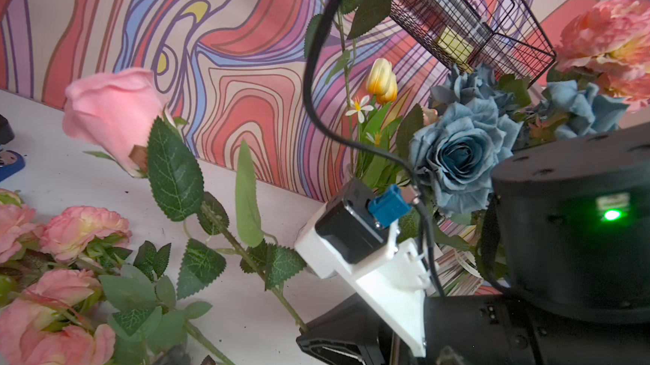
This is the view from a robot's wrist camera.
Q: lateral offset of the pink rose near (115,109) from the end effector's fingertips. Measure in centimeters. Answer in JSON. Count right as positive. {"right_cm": -10.8}
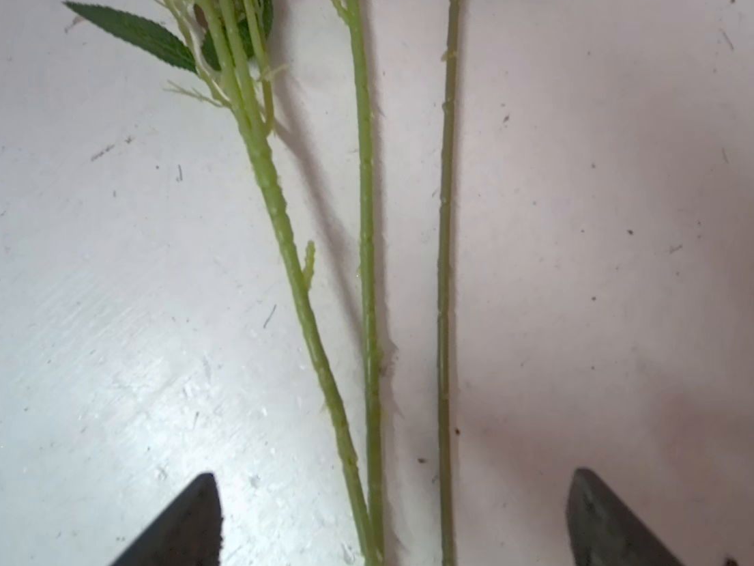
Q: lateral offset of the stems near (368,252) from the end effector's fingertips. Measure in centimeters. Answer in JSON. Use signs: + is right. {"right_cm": -1.2}
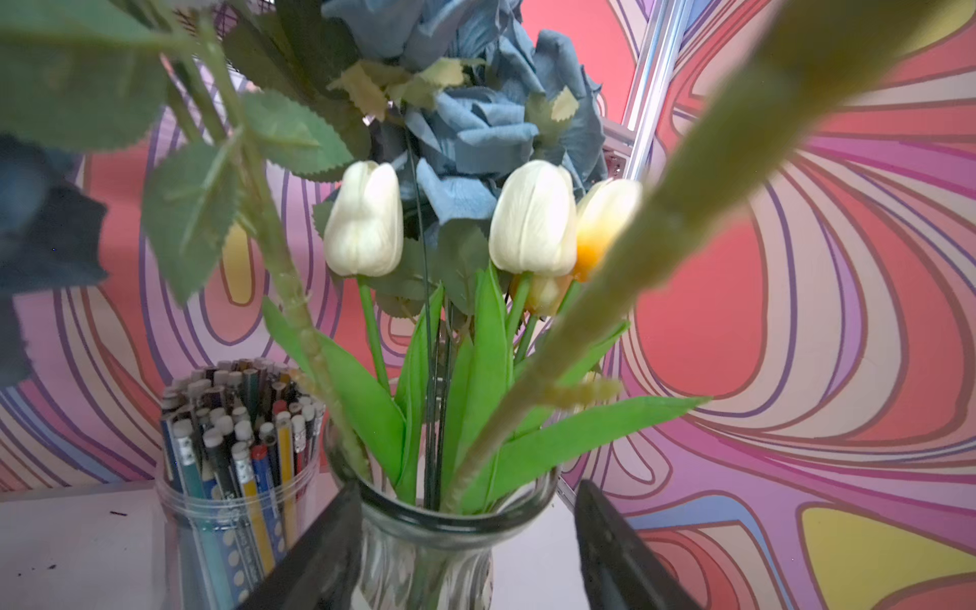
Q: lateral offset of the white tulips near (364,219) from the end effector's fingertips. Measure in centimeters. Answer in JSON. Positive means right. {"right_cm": -4.2}
